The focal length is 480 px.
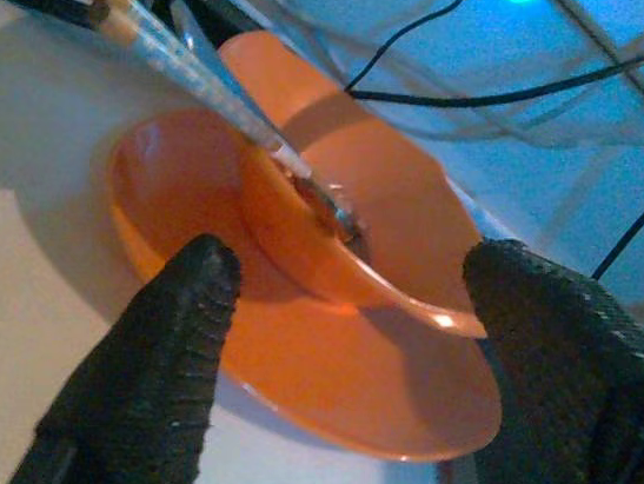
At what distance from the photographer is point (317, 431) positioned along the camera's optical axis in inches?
6.80

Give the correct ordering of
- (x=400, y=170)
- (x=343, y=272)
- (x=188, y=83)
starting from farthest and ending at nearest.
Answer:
1. (x=400, y=170)
2. (x=343, y=272)
3. (x=188, y=83)

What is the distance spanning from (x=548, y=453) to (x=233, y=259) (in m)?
0.07

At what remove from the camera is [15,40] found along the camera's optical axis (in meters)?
0.23

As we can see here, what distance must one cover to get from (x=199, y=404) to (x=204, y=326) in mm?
12

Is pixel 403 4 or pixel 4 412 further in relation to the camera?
pixel 403 4

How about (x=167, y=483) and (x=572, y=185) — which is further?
(x=572, y=185)

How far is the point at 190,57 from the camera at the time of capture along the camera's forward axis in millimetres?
113

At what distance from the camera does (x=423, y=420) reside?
0.22 meters

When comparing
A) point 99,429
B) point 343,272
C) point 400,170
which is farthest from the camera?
point 400,170

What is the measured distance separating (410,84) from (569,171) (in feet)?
0.55

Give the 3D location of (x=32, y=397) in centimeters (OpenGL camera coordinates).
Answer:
(-7.9, -4.2, -13.0)

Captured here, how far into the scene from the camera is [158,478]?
0.06 metres

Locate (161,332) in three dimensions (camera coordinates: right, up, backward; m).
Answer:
(-0.023, -0.013, -0.069)

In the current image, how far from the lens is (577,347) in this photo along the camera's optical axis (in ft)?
0.22

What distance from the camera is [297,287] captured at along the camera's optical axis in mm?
228

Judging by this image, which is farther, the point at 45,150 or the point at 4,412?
the point at 45,150

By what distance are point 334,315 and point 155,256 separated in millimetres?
99

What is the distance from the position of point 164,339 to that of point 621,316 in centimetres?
6.7

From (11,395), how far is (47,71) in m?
0.17

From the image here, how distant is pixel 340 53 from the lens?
39.5cm

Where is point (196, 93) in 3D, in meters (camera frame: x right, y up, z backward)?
(-0.032, 0.038, -0.120)

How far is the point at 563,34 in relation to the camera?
36.6cm
